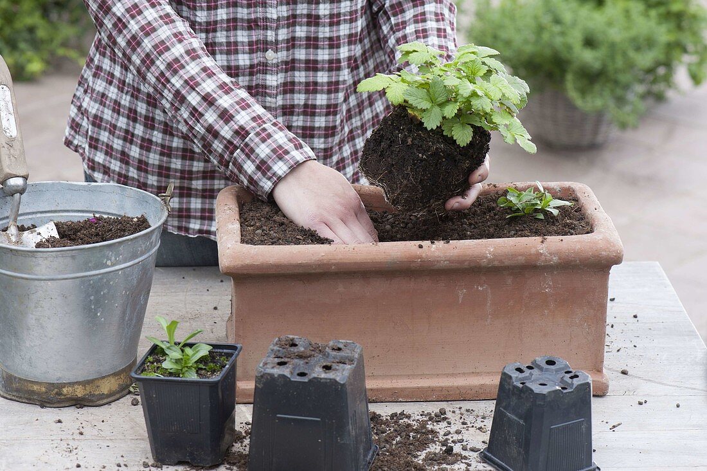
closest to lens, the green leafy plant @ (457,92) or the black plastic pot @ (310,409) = black plastic pot
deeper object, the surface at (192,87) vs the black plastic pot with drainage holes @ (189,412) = surface at (192,87)
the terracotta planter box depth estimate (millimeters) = 1160
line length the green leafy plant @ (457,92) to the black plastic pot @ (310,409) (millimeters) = 357
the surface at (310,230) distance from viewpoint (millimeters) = 1214
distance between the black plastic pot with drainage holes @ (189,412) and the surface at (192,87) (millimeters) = 371
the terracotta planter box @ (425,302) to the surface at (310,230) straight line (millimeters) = 144
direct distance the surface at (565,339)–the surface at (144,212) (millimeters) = 442
